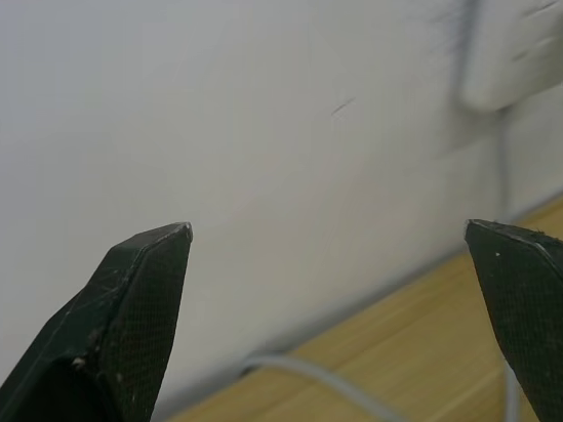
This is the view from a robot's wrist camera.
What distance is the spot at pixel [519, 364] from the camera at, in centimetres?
7.8
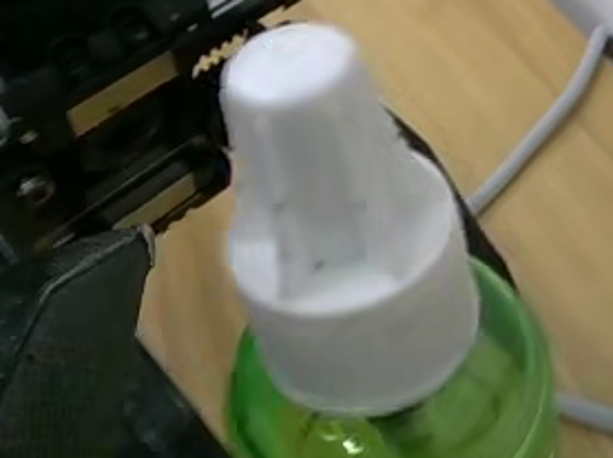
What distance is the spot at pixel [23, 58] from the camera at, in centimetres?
12.5
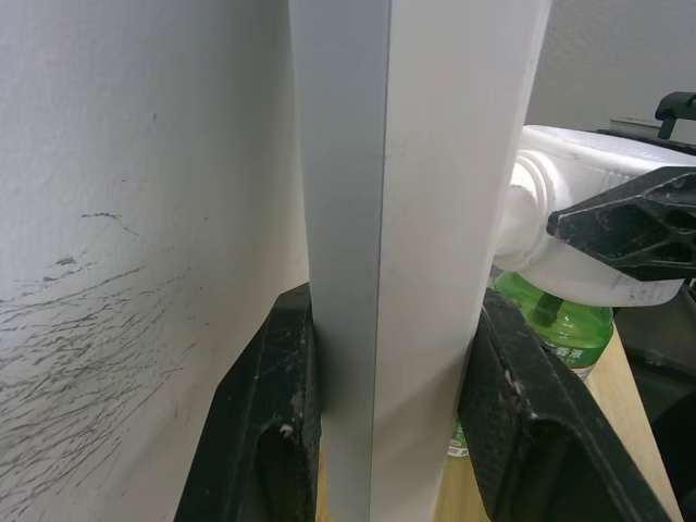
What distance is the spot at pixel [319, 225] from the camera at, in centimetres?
6.3
